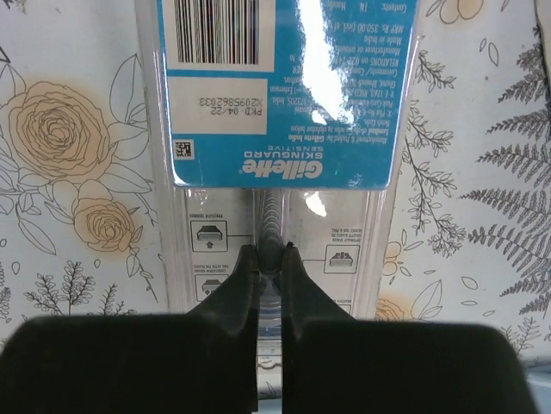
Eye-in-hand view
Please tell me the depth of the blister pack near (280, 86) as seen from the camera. Its depth is about 11.1 centimetres.
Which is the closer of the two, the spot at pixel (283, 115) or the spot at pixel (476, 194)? I'd say the spot at pixel (283, 115).
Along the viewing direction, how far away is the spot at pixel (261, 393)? Roughly 19.5 centimetres from the viewpoint.
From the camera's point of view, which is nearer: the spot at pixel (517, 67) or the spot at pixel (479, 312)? Closer: the spot at pixel (517, 67)
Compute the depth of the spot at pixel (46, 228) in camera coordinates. Its depth is about 14.8 centimetres.
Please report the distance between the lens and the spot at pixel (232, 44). Looks like 10.5 centimetres.
